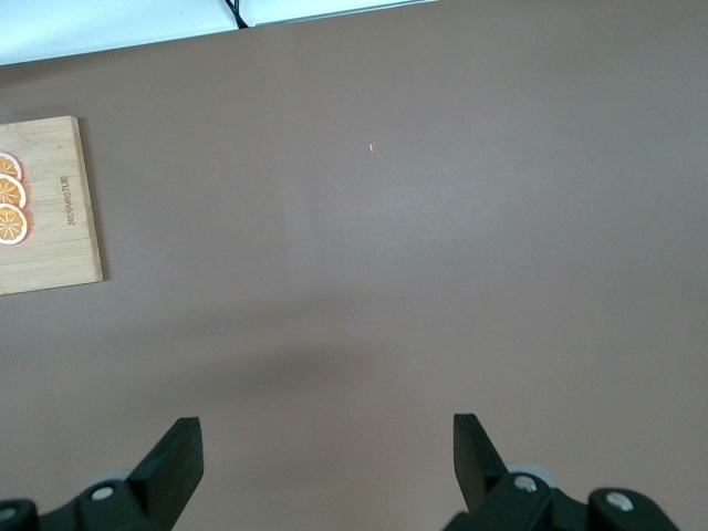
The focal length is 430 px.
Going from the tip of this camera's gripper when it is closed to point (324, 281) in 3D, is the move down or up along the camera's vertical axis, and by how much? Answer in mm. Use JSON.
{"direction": "up", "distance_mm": 39}

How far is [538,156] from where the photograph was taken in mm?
609

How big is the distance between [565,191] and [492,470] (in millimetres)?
586

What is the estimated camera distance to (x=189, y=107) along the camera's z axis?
24.02 inches

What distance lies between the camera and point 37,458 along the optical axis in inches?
25.03

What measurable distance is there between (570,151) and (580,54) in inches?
5.35

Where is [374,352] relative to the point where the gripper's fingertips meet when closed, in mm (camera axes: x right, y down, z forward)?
(37, 64, 461)

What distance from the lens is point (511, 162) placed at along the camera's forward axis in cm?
61.0

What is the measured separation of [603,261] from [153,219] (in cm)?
65.5

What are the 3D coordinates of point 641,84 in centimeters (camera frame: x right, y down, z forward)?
(40.4, -26.0, 60.3)

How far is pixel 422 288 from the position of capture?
2.032 feet

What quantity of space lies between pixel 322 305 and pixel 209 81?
1.181 ft

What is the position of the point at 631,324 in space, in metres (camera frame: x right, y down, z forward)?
(0.400, 0.084, 0.620)

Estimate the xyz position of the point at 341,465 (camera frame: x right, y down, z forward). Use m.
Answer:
(-0.023, 0.294, 0.633)

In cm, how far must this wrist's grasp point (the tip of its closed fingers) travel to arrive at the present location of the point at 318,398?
48.6

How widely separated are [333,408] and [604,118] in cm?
57.2

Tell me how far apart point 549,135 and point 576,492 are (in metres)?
0.528

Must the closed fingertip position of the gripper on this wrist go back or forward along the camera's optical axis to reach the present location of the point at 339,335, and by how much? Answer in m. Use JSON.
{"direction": "forward", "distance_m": 0.460}

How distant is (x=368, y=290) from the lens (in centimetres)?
62.0

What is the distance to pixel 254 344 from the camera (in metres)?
0.625

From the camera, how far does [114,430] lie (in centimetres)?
63.3

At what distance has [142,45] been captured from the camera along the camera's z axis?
607 mm
